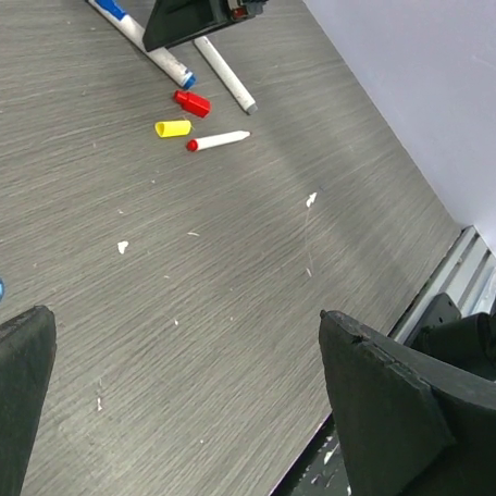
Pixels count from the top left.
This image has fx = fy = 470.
Are the gripper and the yellow cap at column 170, row 129 aligned to within 40mm? Return a boolean.
false

Say whether the arm needs to shift left or right to align with the white pen at column 209, row 51.
right

Could you tell me how far to the left or right the red cap at column 196, row 103 is from the fingers in mm? Just the number. Use signs: + is right.
+4

if the hand moves 400mm straight ahead, does it still fall short of the yellow cap at column 170, row 129
Return a boolean.
false

Going 300mm along the direction the fingers point: short of the white pen at column 209, row 51 still? Return a boolean.
true

